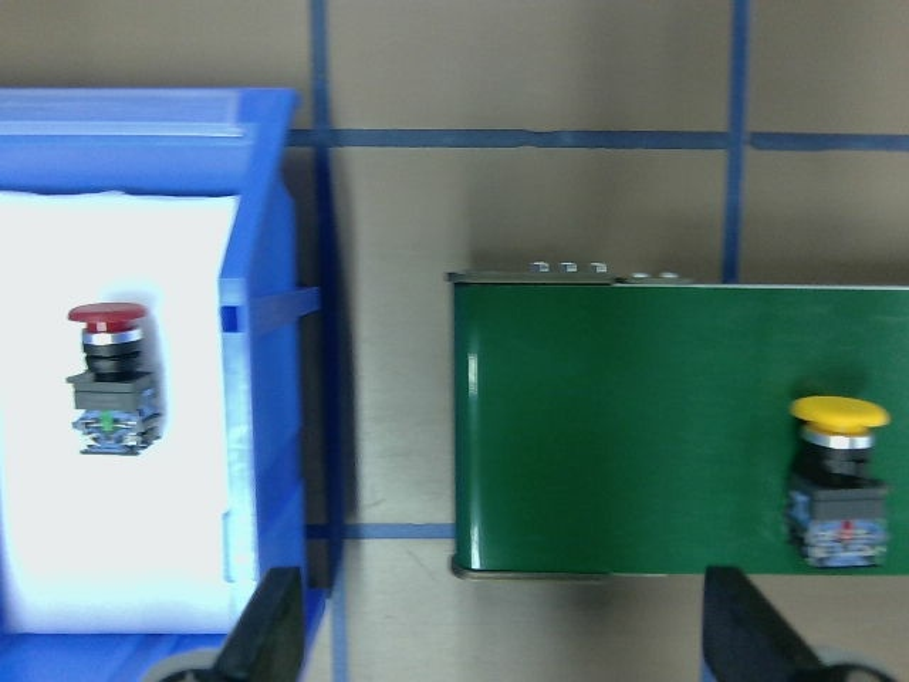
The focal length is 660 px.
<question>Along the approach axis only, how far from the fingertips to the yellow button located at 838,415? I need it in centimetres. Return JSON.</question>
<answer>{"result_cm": 16.2}</answer>
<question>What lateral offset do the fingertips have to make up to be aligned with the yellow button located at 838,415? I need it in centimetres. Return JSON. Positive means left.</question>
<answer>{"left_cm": -17.1}</answer>
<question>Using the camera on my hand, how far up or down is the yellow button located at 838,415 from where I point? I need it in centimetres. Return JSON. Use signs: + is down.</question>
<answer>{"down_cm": -0.4}</answer>
